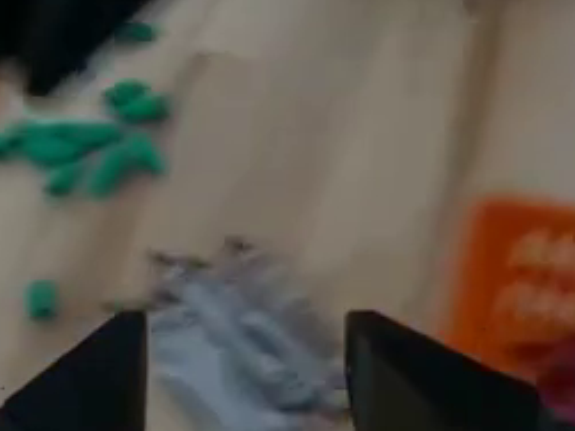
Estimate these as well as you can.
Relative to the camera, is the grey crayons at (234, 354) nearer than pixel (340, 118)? yes
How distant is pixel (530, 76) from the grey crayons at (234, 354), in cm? 18.4 cm
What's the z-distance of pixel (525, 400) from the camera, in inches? 3.2 in
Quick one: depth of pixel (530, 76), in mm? 345 mm
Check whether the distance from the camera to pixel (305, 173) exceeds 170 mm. yes
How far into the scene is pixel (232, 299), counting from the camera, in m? 0.283 m
